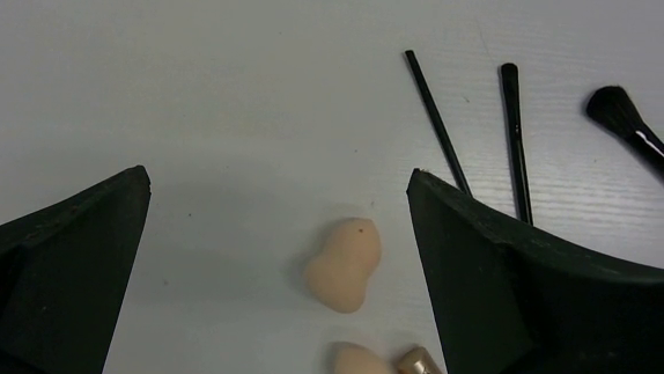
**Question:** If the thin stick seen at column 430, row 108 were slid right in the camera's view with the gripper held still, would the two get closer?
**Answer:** no

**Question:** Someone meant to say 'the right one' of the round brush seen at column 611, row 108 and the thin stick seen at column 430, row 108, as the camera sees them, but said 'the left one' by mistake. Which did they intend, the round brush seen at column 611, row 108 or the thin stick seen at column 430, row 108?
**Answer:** the round brush

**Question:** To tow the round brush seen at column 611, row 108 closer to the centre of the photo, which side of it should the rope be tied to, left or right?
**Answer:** left

